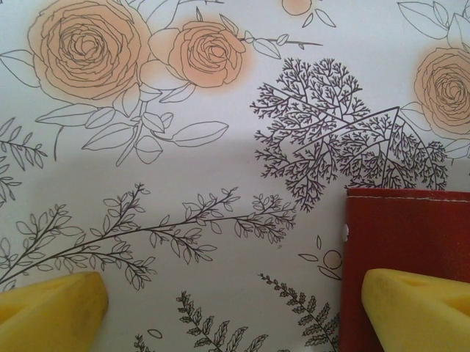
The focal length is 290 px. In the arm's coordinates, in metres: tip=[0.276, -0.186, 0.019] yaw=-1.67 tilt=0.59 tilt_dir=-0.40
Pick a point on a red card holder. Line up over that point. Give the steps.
Red card holder: at (407, 230)
Spot straight below the gripper: (238, 275)
Offset right in the picture ≈ 0.057 m
Offset up in the picture ≈ 0.015 m
Picture right, in the arm's axes = (cos(yaw), sin(yaw)) = (cos(-1.67), sin(-1.67)) = (-0.099, -0.995)
Picture up, in the arm's axes = (-sin(yaw), cos(yaw)) = (0.995, -0.099)
Move = offset right × picture right + offset up × picture up = 0.057 × (-0.099, -0.995) + 0.015 × (0.995, -0.099) = (0.009, -0.058) m
New position = tip + move = (0.276, -0.186) + (0.009, -0.058) = (0.285, -0.244) m
Length of the move = √(0.009² + (-0.058)²) = 0.059 m
Lined up already (within 0.02 m)? 0.059 ≥ 0.02, so no
